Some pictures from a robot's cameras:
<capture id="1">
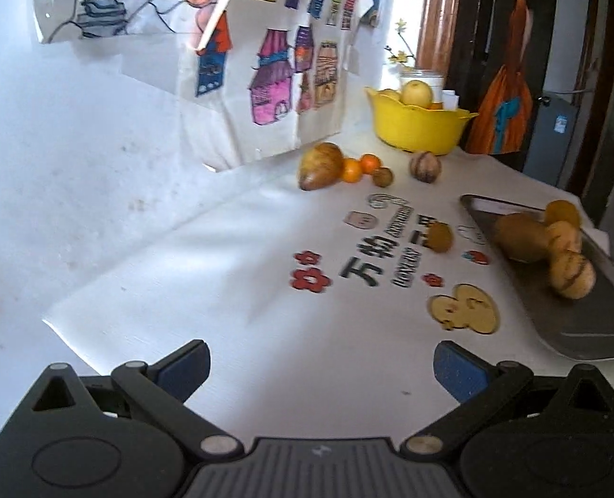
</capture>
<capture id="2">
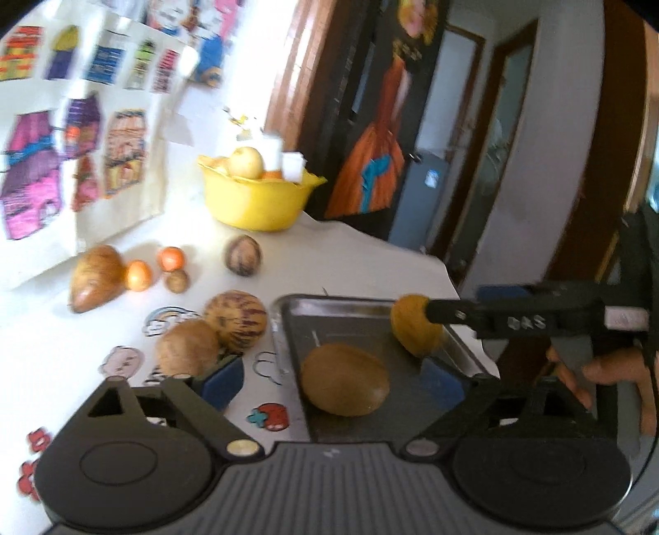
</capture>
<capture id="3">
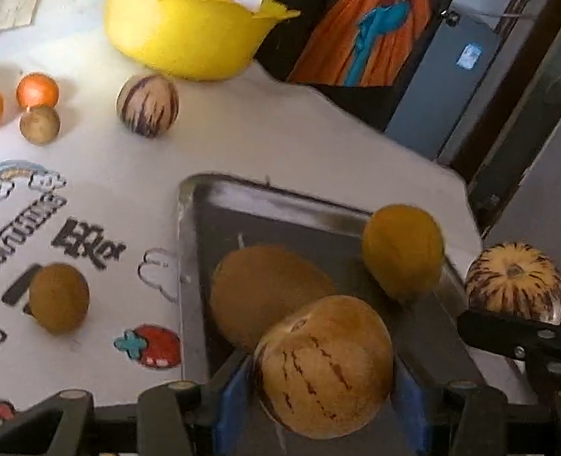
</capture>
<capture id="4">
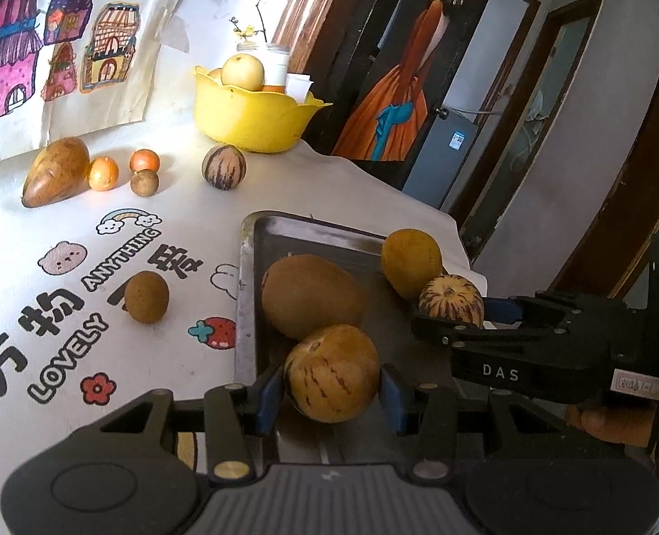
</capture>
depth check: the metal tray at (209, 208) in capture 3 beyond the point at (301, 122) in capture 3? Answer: No.
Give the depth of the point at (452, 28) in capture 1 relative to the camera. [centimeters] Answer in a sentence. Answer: The depth is 58.3 centimetres.
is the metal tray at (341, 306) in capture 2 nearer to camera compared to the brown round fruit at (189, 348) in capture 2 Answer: No.
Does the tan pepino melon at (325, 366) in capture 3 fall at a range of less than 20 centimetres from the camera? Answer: Yes.
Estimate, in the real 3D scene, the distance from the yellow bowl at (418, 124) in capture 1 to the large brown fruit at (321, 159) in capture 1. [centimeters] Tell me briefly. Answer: Roughly 25.4 centimetres.
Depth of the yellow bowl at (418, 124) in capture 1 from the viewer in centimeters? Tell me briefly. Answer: Roughly 54.9 centimetres.
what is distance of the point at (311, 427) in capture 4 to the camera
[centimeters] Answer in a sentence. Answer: I'd estimate 15.6 centimetres.
